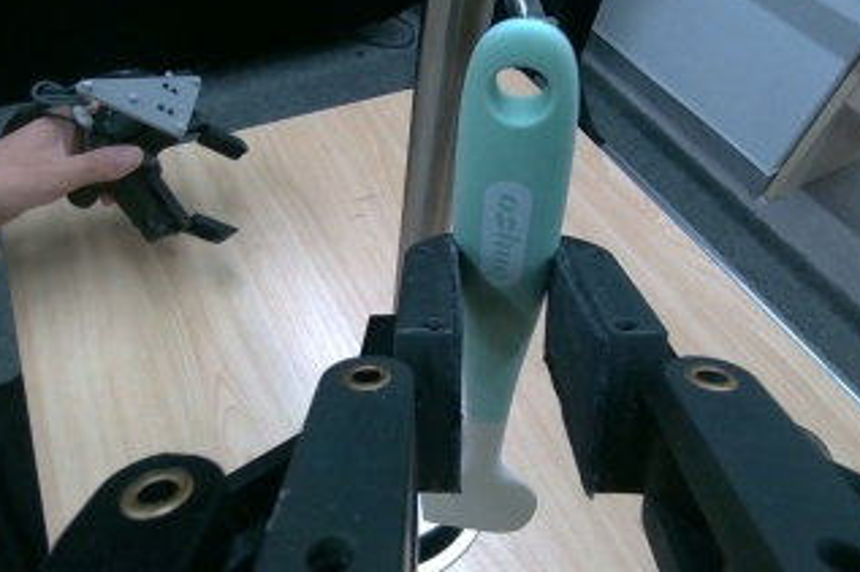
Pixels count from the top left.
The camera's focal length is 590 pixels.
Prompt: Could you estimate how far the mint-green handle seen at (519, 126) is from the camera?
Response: 0.086 m

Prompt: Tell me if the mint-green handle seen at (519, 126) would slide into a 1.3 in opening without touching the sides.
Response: yes

